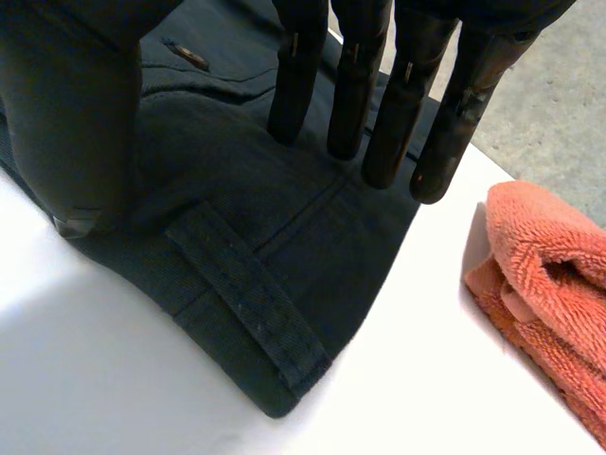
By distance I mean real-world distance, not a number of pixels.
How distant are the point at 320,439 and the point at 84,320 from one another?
2.88 inches

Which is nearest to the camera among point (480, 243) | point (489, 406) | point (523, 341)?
point (489, 406)

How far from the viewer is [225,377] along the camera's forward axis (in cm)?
10.5

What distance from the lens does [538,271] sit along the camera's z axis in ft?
0.531

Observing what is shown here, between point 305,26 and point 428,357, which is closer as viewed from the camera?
point 305,26

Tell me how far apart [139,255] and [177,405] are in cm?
4.1

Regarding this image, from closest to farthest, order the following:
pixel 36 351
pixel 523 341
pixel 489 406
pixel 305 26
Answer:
pixel 36 351, pixel 305 26, pixel 489 406, pixel 523 341

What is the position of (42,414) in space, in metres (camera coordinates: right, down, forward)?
(-0.055, 0.041, 0.079)

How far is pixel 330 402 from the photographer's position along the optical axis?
118mm

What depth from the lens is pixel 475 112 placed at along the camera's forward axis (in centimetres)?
11.4

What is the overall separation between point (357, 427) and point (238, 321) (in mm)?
54

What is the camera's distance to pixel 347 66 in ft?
0.433

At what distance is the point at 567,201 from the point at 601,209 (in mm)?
43

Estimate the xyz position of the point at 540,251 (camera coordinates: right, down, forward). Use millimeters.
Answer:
(105, 12, 161)

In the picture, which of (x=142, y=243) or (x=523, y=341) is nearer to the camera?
(x=142, y=243)

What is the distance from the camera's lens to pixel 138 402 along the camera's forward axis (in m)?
0.089

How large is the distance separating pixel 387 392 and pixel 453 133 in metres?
0.092

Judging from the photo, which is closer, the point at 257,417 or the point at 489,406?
the point at 257,417

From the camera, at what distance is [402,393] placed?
13.6 centimetres

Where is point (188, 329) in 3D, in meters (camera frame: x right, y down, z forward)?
(-0.031, 0.029, 0.103)

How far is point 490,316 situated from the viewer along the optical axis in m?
0.199

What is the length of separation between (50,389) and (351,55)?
129 millimetres

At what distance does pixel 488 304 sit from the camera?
19.9 cm
